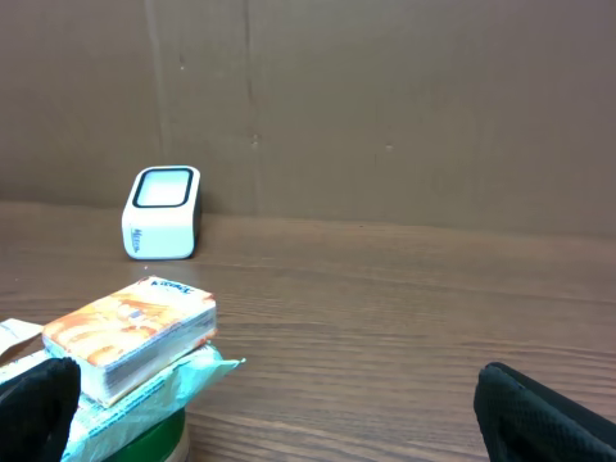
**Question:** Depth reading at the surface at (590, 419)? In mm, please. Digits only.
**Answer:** 70

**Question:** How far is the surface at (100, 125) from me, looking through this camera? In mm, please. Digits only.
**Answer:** 635

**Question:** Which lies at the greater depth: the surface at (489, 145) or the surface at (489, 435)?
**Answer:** surface at (489, 145)

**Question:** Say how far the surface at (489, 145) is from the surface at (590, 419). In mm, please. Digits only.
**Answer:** 545

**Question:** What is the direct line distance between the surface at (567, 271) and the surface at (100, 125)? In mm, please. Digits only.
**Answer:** 680

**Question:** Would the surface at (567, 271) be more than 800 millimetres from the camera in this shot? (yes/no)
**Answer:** no

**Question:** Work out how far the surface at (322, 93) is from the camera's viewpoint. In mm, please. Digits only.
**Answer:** 564

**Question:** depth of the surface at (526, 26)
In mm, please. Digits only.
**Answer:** 498

